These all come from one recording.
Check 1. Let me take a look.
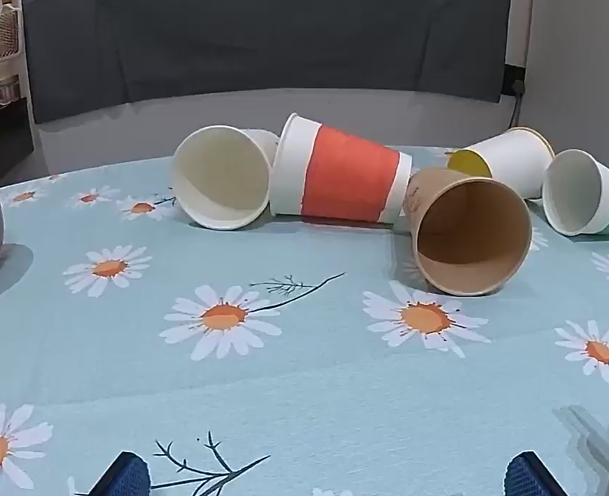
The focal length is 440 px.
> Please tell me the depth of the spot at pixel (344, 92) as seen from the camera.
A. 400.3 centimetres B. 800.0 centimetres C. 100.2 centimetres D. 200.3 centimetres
C
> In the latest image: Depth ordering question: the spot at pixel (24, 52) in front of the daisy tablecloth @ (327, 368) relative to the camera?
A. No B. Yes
A
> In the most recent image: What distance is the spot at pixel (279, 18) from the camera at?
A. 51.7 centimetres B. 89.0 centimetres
B
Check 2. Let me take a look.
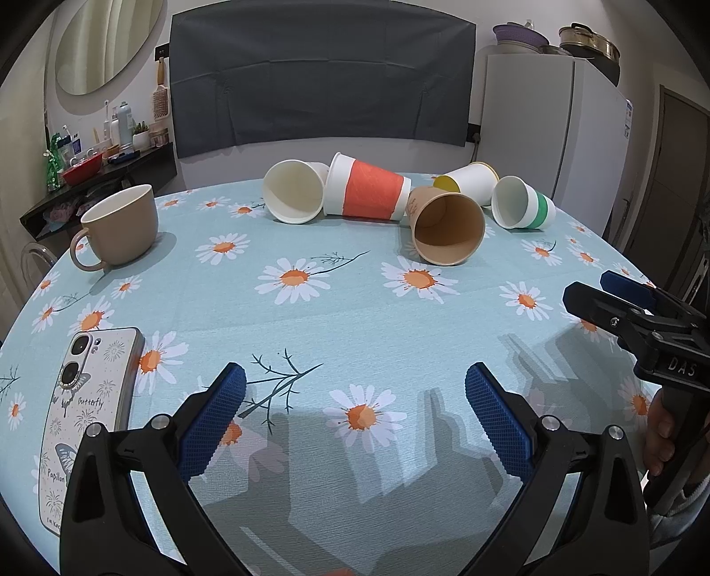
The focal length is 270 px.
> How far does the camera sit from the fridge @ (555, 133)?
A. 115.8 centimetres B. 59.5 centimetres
B
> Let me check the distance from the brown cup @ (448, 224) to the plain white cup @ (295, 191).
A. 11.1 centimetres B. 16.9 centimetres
B
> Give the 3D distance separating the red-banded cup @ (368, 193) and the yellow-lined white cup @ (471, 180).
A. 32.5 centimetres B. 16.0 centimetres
B
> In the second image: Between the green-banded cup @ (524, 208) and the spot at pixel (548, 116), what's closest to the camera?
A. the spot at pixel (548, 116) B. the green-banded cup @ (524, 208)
B
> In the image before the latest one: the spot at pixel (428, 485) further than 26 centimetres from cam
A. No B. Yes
A
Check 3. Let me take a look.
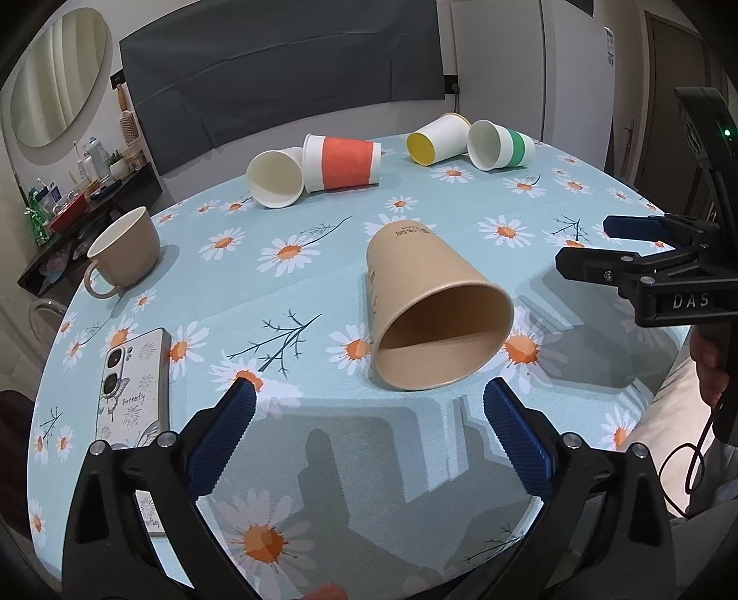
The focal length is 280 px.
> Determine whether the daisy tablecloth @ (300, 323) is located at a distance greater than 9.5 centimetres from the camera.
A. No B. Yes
B
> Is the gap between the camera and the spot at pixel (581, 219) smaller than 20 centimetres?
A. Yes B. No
B
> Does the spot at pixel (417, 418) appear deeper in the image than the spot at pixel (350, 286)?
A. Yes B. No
B
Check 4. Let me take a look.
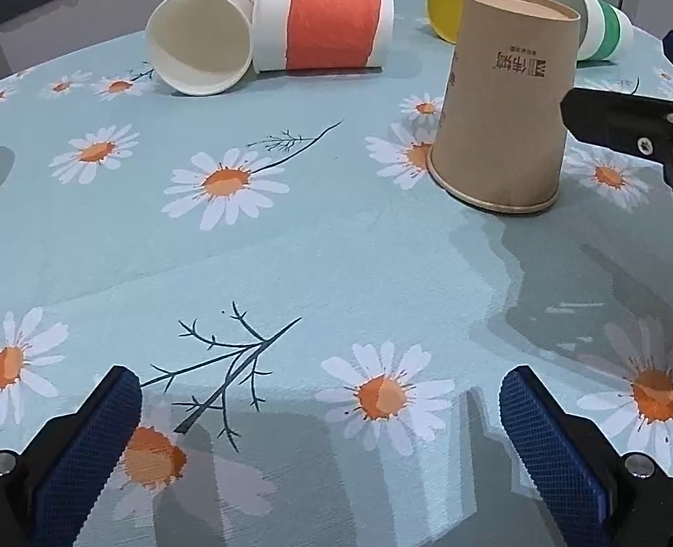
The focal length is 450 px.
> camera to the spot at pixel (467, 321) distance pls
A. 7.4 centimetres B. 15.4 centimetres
B
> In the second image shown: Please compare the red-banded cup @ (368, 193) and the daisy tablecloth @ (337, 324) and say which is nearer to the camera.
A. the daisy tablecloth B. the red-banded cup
A
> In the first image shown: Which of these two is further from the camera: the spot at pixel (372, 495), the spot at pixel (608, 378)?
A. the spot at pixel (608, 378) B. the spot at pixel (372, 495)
A
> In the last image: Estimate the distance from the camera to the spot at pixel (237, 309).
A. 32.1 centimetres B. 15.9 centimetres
B
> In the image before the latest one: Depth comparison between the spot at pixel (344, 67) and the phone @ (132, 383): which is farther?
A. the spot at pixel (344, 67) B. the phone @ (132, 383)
A
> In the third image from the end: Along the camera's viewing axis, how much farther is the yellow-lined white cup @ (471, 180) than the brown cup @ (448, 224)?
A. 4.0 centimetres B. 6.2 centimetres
B
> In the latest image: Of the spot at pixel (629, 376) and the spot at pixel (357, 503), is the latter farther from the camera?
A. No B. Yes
A
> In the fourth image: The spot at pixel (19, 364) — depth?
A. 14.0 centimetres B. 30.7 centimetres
A
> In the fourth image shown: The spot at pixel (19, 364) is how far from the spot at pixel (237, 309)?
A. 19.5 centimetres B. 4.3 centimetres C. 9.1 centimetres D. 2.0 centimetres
C
